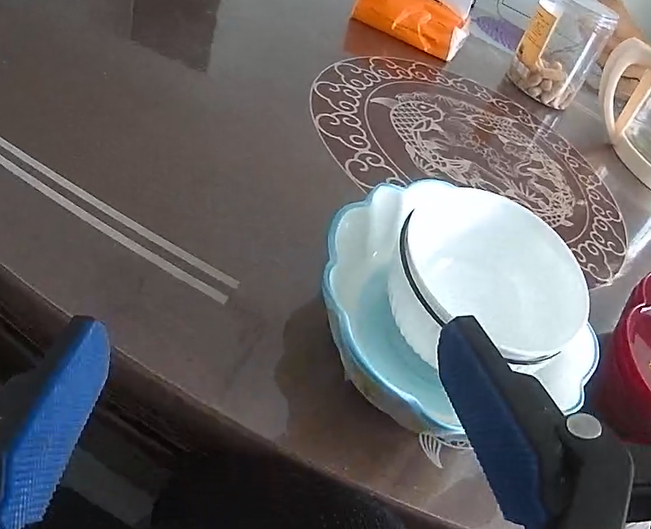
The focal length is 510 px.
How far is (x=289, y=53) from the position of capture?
19.95 inches

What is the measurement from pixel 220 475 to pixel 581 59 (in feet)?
2.122

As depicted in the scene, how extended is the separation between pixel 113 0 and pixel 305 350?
1.521 ft

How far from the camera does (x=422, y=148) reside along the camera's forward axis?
45.9 cm

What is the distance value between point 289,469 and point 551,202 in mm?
369

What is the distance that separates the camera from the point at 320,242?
0.342m

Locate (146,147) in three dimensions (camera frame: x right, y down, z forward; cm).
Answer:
(-13.1, -8.4, 34.9)

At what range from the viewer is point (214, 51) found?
465 mm

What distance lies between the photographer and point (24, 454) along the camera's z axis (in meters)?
0.066

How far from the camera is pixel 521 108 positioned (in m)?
0.601

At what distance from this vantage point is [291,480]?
0.238m

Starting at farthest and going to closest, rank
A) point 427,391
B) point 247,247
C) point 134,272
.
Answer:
point 247,247
point 134,272
point 427,391

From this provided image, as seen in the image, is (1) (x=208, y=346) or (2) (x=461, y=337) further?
(1) (x=208, y=346)

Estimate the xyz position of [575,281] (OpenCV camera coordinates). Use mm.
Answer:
(145, 14, 269)

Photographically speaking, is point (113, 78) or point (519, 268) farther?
point (113, 78)

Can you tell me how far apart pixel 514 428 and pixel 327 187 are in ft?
1.035

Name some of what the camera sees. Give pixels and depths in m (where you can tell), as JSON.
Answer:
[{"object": "clear snack jar", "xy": [560, 47]}, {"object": "orange tissue pack", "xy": [413, 18], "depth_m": 0.593}, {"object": "dark wooden table", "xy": [100, 117], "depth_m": 0.354}, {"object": "scalloped light-blue bowl", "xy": [355, 281], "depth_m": 0.259}]

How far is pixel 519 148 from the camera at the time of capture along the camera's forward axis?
523mm
